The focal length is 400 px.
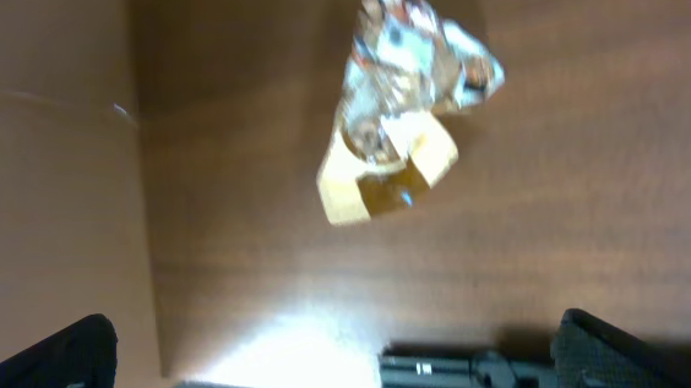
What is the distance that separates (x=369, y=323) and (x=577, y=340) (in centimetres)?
37.3

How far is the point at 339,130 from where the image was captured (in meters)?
0.372

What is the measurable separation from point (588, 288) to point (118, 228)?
57.1 centimetres

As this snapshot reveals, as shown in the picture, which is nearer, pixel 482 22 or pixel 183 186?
pixel 482 22

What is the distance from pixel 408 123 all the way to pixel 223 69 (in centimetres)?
27.9

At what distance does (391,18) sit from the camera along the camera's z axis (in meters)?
0.350

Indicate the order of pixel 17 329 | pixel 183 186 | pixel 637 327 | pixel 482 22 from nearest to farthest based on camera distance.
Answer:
pixel 637 327
pixel 482 22
pixel 17 329
pixel 183 186

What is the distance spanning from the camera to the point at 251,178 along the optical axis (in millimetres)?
504

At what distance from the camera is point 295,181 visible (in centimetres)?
47.6

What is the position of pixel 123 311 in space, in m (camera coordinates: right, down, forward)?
(-0.305, 0.162, 0.548)

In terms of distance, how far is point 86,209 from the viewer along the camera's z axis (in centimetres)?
51.8

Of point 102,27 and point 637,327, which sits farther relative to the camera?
point 102,27

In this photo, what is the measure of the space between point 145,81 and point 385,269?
17.50 inches

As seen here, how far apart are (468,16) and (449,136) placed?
4.85 inches

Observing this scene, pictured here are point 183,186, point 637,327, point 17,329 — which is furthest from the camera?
point 183,186

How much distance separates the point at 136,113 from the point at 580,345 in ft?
2.108

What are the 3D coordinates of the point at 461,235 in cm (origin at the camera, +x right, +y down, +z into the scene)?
(11.6, 4.2, 39.5)

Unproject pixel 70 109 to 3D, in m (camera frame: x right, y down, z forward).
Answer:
(-0.353, -0.109, 0.514)

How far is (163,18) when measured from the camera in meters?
0.566

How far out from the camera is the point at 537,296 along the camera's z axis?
1.201ft

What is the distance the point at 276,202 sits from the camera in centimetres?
48.9

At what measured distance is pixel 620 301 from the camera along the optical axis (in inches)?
13.30
